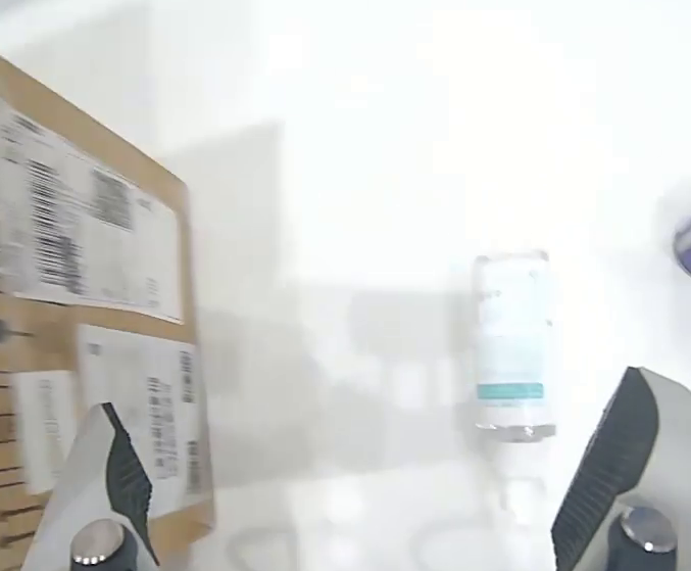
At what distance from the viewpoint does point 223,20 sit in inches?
14.32

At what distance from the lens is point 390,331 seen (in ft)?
0.960

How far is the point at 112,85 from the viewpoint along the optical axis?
1.266 feet

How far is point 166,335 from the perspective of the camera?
0.299m

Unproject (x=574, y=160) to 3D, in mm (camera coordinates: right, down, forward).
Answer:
(128, -70, 276)

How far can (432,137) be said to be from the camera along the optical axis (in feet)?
0.996

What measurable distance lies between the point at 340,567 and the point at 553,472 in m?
0.137

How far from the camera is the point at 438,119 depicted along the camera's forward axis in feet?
0.998

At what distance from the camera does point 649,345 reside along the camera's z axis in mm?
247

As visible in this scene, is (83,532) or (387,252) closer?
(83,532)

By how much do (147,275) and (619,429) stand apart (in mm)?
266

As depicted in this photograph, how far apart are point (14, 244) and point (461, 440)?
0.233m

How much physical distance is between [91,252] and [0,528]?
0.420 feet

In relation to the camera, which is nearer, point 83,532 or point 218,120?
point 83,532

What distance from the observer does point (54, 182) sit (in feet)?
0.787

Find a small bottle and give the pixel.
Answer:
(510, 345)

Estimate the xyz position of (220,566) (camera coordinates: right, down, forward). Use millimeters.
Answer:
(-81, 179, 302)
